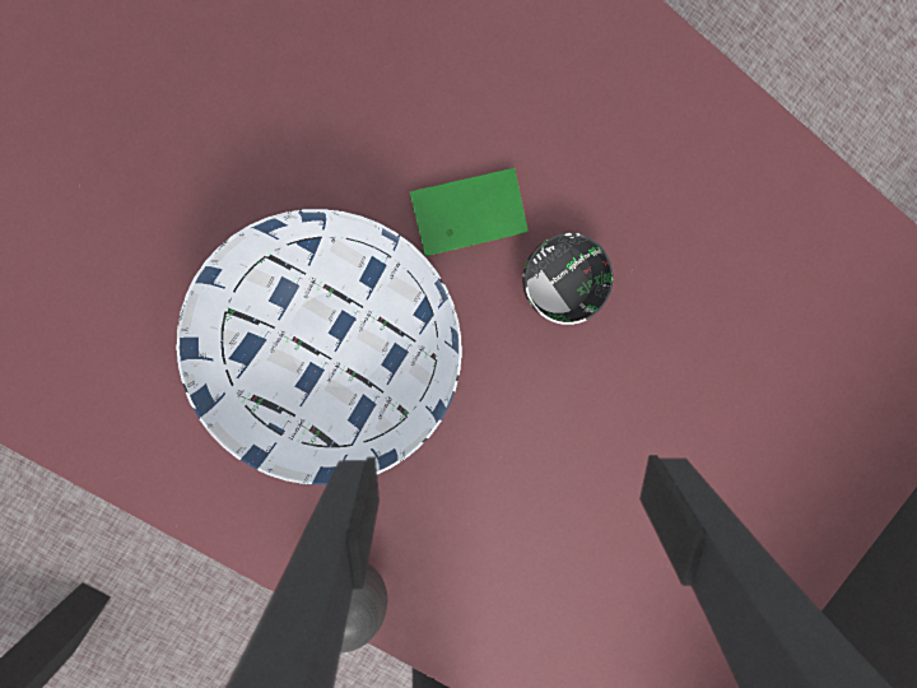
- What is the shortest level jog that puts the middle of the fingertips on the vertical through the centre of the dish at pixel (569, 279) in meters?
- 0.119 metres
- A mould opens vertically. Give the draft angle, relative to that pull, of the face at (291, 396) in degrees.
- 56°
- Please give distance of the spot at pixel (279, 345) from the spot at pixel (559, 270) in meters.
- 0.253 metres
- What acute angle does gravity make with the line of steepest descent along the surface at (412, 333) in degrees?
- 54°
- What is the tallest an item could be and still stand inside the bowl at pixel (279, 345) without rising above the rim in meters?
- 0.073 metres
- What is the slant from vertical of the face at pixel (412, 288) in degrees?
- 46°
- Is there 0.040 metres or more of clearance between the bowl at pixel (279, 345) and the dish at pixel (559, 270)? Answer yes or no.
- Yes
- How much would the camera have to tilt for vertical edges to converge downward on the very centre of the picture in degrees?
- 9°
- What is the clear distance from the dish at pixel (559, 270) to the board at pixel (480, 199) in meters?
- 0.016 metres
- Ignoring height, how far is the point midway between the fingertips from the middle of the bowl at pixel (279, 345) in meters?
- 0.087 metres
